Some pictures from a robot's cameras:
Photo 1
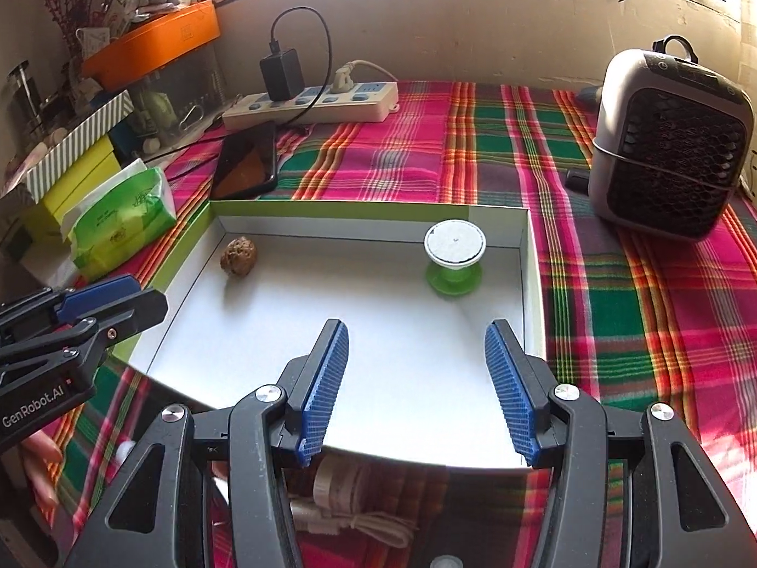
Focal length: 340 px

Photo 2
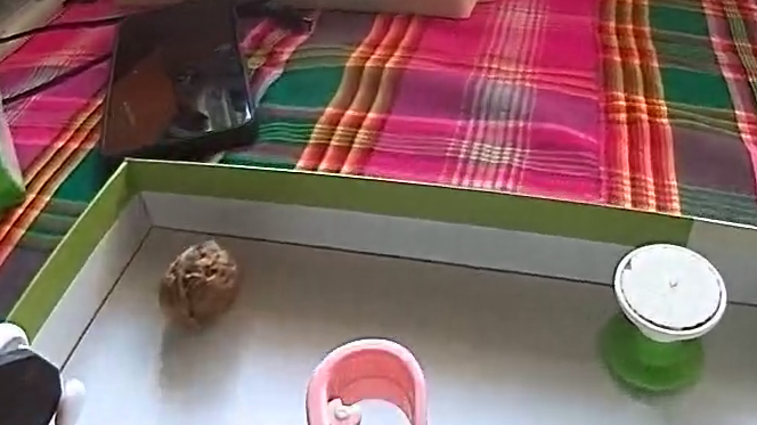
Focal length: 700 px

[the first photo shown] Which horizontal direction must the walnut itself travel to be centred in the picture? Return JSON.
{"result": "right"}
